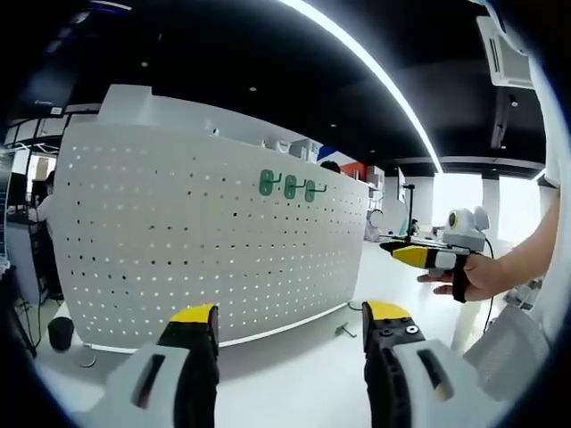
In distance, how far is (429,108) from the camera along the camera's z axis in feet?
6.763

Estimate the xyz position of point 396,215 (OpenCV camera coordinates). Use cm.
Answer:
(294.9, -7.1, 456.3)

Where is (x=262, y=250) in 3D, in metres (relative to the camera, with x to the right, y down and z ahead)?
(-0.046, 0.057, 0.329)

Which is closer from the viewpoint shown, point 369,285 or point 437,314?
point 437,314

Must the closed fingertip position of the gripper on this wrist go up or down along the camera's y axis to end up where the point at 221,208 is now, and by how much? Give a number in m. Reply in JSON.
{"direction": "up", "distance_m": 0.065}

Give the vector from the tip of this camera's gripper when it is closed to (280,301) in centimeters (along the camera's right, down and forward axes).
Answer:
(-1.4, 12.4, 24.2)

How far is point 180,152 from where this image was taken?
226 millimetres

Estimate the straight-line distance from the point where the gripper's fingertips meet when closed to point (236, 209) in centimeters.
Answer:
19.6

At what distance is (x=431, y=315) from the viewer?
0.403 metres

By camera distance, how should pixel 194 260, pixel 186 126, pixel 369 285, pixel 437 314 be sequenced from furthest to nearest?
pixel 186 126
pixel 369 285
pixel 437 314
pixel 194 260

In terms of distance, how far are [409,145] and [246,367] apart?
469.4 centimetres

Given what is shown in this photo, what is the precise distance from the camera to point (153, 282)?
21.6 cm

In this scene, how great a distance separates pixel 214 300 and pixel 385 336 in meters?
0.284

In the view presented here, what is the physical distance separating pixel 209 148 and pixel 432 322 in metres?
0.684

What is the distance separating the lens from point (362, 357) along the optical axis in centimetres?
28.1

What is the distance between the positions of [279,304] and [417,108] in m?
3.430

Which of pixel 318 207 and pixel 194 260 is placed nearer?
pixel 194 260

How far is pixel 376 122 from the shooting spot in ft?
9.370

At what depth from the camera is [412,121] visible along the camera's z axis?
7.141 feet

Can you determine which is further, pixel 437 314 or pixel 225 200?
pixel 437 314

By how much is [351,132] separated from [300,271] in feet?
11.953

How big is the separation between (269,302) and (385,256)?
4.075 ft

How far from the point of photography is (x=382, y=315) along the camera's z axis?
86 millimetres

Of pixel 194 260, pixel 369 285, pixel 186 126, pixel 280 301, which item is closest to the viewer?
pixel 194 260

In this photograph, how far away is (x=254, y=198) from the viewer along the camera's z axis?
0.309m

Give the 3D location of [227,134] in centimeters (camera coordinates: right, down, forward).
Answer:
(-94.5, -128.6, 259.2)

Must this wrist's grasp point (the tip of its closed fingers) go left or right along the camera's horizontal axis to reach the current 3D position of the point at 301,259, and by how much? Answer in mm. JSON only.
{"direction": "right", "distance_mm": 29}
